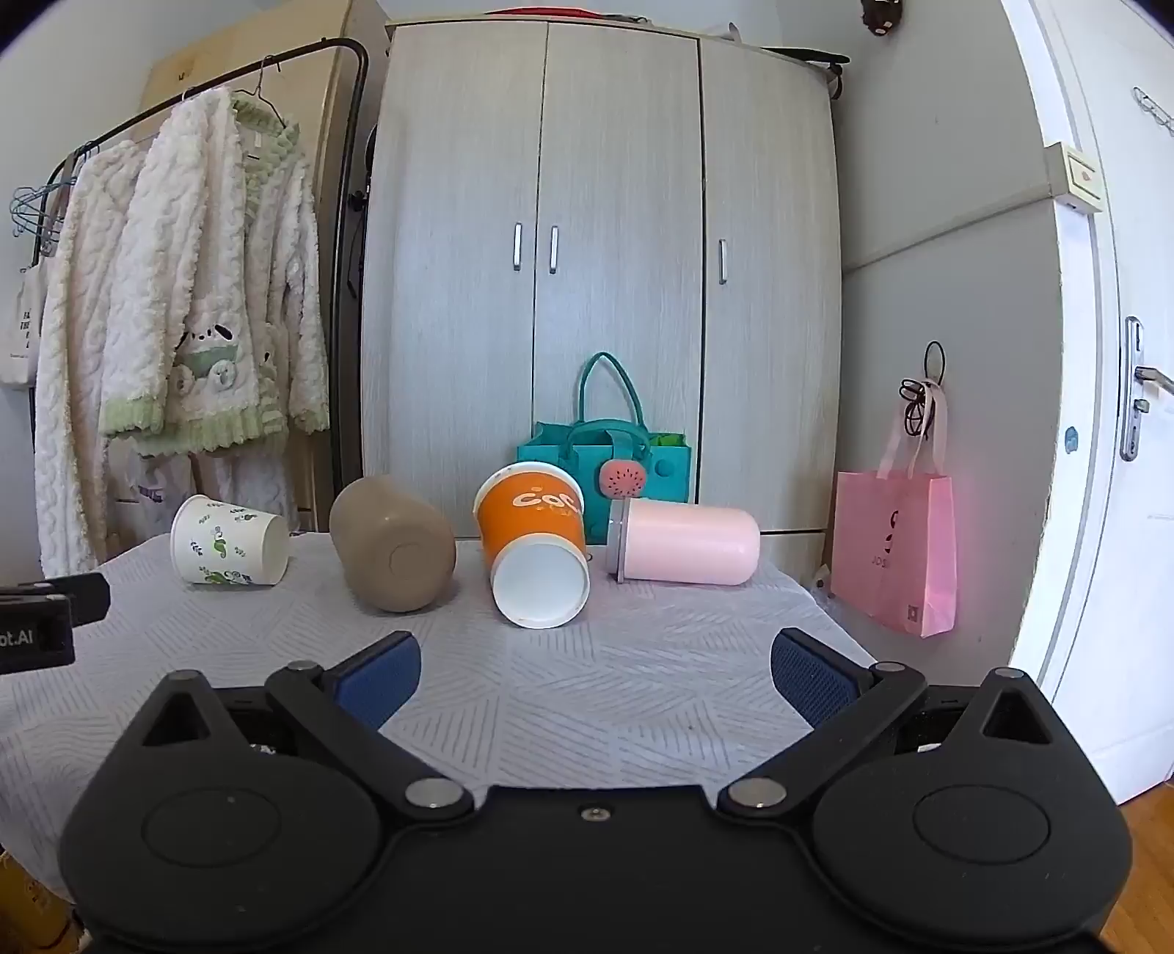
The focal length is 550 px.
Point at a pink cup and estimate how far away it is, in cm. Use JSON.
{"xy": [662, 541], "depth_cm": 39.6}
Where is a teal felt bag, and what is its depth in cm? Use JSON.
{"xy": [585, 445], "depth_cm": 90.7}
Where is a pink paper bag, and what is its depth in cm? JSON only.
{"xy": [894, 561], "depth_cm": 83.8}
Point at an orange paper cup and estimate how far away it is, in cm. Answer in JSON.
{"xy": [527, 508], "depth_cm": 35.8}
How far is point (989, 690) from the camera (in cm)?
7.1
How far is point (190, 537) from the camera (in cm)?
31.6
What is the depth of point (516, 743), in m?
0.217
